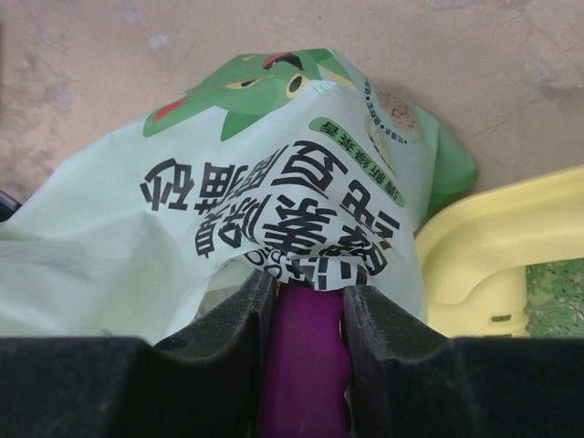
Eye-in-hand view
Which of the surface at (306, 411) and the surface at (52, 215) is the camera farther from? Answer in a sentence.

The surface at (52, 215) is the farther one.

distance camera the magenta scoop seen at (307, 356)
In centimetres, please. Tell me briefly.

Estimated at 10.0 cm.

camera to the surface at (551, 157) distance pls
In centimetres, please. Tell me briefly.

Around 26.7 cm.

Which has the larger depth value, the surface at (36, 231) or the surface at (271, 180)? Tell me briefly.

Probably the surface at (36, 231).

Let me know the depth of the surface at (256, 416). In centimetres, please. Tell me briefly.

About 8.3 cm.

how far is it the surface at (271, 180) to the magenta scoop seen at (307, 356)
In centimetres, please. Tell me briefly.

Roughly 7.7 cm in a straight line.

Camera-to-surface at (224, 289) range? In centimetres, please. Answer in a sentence.

I'd estimate 16.6 cm.

